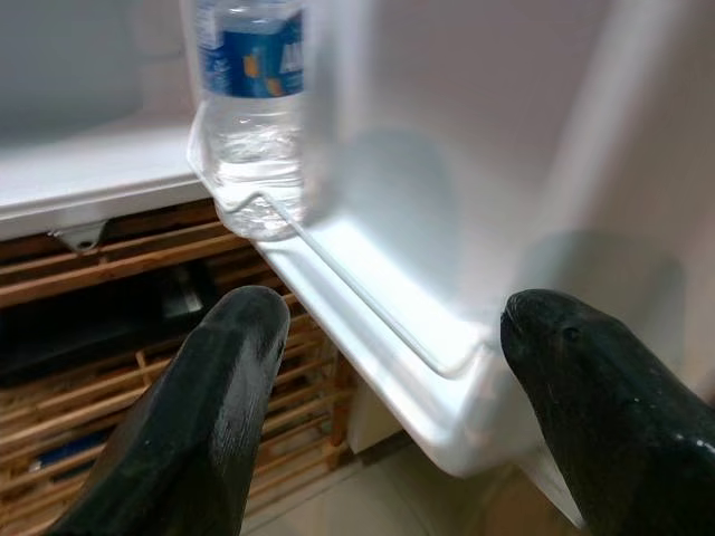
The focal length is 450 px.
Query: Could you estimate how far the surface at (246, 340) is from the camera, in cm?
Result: 7.4 centimeters
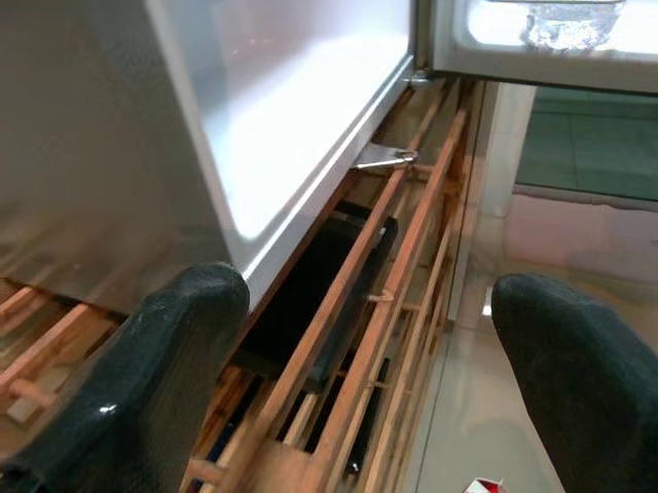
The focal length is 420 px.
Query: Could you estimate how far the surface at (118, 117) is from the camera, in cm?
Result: 13.4 centimeters
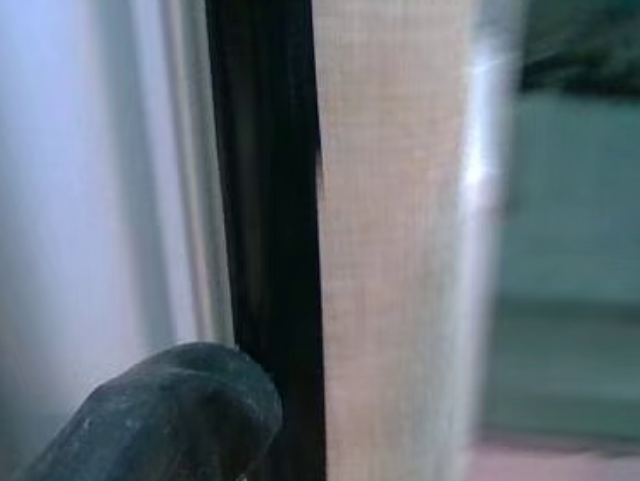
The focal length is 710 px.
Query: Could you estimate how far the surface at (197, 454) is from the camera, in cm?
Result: 7.8 centimeters
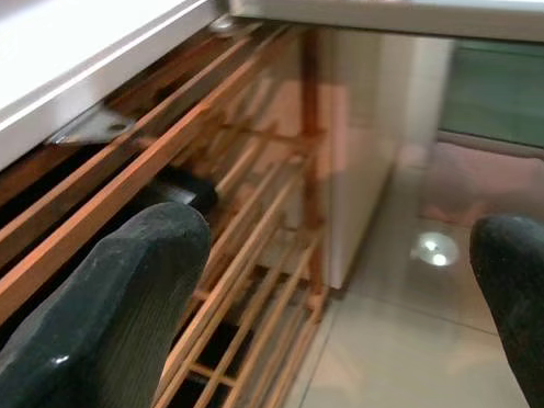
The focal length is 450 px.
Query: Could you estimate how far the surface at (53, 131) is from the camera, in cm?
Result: 27.2 centimeters
